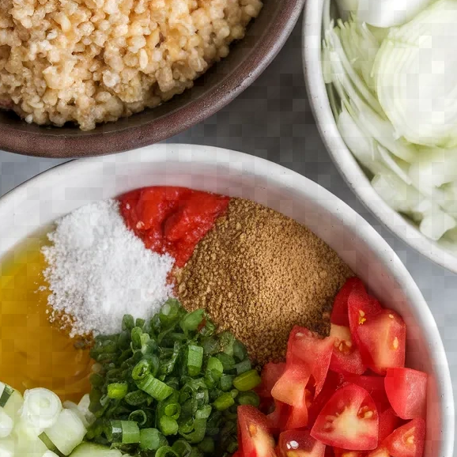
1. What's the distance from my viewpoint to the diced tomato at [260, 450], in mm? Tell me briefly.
Roughly 440 millimetres.
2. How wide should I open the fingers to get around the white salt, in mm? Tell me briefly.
About 40 millimetres.
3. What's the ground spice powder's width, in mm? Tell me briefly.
Approximately 47 millimetres.
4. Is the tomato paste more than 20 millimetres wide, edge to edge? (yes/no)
yes
